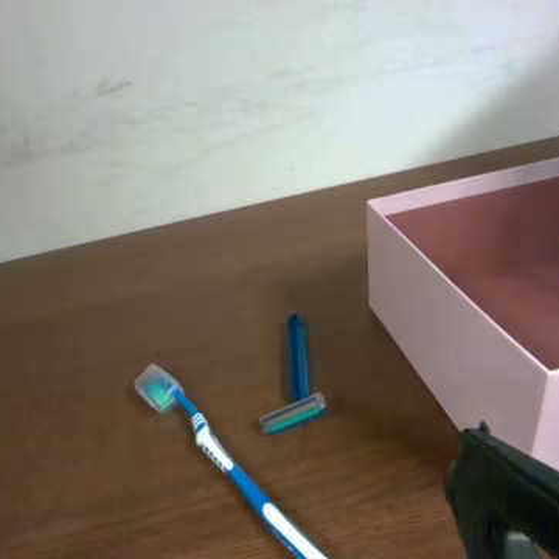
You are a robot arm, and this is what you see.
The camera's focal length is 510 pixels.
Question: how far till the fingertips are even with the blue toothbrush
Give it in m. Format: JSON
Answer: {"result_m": 0.214}

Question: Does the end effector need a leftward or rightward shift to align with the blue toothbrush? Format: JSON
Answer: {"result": "left"}

